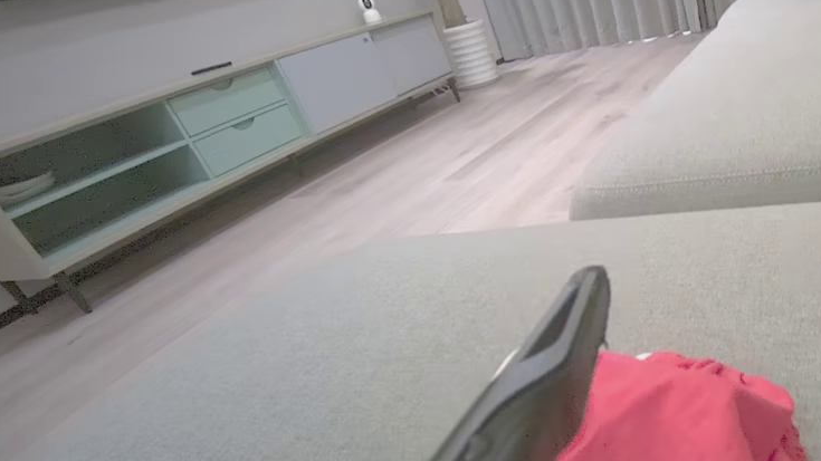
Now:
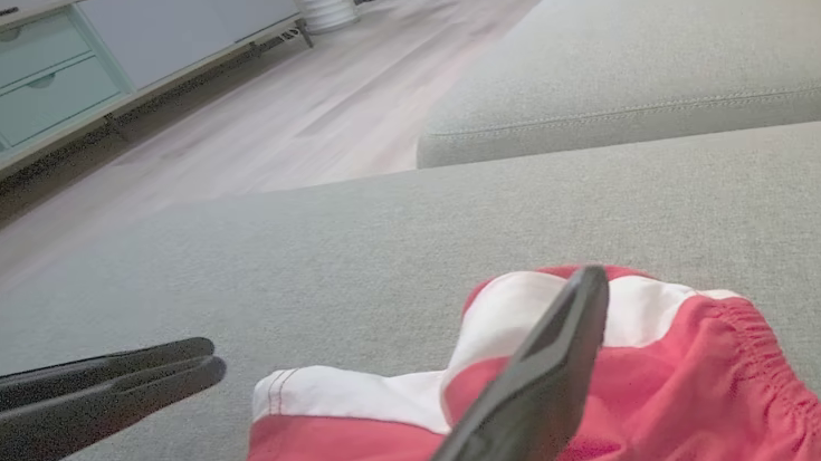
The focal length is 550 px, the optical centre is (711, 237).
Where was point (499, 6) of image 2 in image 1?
[623, 67]
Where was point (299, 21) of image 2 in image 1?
[451, 79]
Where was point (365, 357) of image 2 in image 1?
hidden
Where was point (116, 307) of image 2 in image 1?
[345, 325]
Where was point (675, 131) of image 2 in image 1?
[811, 193]
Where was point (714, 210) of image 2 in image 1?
out of view
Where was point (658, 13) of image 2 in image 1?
[792, 82]
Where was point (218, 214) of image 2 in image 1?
[419, 250]
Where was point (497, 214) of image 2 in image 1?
[670, 267]
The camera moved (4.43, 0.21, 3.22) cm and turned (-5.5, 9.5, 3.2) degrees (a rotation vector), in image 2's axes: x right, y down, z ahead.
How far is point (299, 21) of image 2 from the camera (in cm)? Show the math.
Same point in image 1: (451, 79)
Lens distortion: too large to triangulate
Estimated depth: about 268.4 cm
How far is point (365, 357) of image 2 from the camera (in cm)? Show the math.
Same point in image 1: hidden, so can't triangulate
Estimated depth: about 26.4 cm
